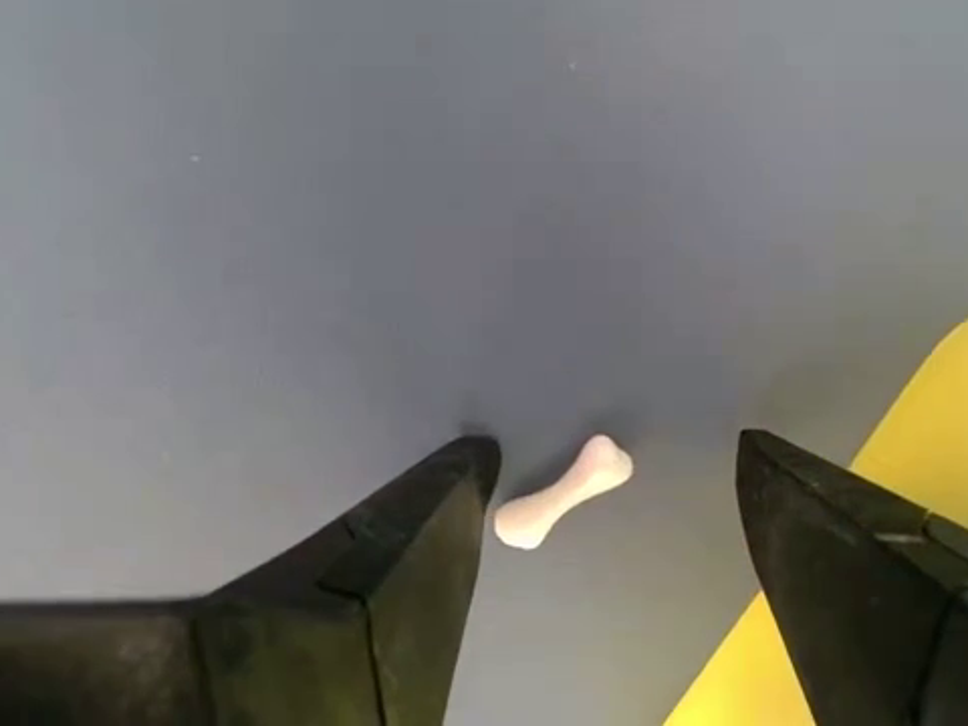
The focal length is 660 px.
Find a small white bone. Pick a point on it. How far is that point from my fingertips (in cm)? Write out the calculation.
Where the fingertips would meet: pixel (607, 475), depth: about 10.9 cm
Small white bone: pixel (599, 470), depth: about 10.1 cm
Ahead = object depth - fingertip depth = 10.1 - 10.9 = -0.8 cm
Right of the fingertips: about -0.2 cm
Down from the fingertips: about -0.2 cm
Distance = sqrt(ahead^2 + right^2 + down^2) = sqrt((-0.8)^2 + (-0.2)^2 + (-0.2)^2) = 0.8 cm
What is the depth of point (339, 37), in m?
0.070
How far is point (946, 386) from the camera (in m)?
0.103
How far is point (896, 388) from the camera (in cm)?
10.3
